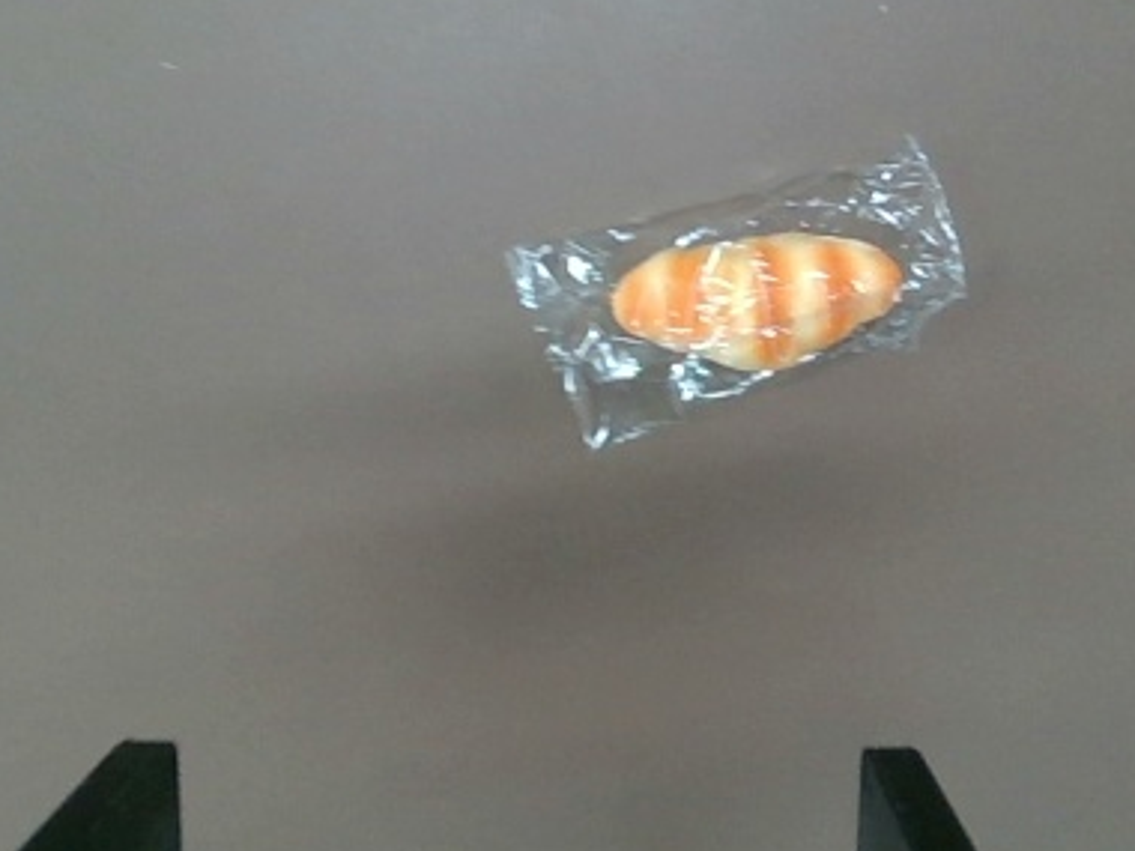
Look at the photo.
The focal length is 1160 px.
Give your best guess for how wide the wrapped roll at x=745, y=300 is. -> 8.7 centimeters
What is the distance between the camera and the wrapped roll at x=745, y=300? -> 53.2 centimeters
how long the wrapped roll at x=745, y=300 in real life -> 20.3 centimeters
